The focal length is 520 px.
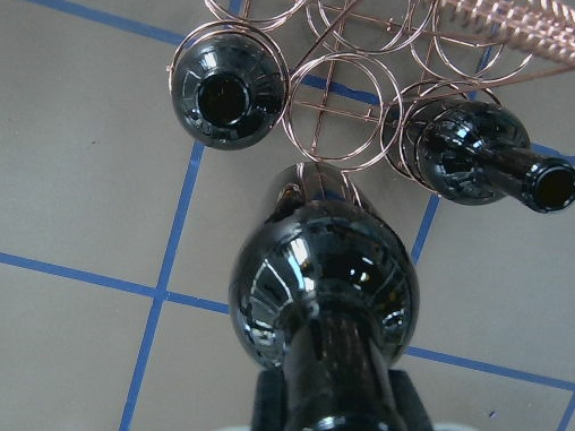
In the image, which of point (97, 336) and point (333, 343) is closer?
point (333, 343)

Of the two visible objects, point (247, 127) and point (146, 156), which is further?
point (146, 156)

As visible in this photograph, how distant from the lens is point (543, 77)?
502 mm

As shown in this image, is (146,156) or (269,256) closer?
(269,256)

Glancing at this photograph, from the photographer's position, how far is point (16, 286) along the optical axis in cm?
50.9

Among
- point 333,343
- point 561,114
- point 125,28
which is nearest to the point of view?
point 333,343

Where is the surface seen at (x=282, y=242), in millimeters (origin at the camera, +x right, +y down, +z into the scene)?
(-2, 10, 188)

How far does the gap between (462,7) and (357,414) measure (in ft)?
0.435

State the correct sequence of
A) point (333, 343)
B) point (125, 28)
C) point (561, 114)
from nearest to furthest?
point (333, 343)
point (125, 28)
point (561, 114)

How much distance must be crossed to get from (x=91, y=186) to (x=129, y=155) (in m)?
0.046

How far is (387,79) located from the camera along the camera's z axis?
1.603 feet

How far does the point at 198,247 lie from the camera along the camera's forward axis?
0.514m

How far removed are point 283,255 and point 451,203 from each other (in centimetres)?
37.8

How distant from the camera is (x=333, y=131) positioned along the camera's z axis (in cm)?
49.6

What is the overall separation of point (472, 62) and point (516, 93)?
0.055 metres

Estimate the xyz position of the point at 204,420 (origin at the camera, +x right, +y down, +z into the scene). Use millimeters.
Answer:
(-88, 217, 559)

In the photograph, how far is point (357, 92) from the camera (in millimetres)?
489

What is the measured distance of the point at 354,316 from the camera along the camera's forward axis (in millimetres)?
157

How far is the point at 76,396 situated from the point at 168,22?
0.381 meters

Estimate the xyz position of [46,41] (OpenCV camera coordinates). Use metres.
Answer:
(-0.211, -0.153, 0.459)

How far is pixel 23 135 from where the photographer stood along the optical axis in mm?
476

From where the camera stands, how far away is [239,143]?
33.0 cm

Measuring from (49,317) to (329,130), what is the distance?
1.079ft
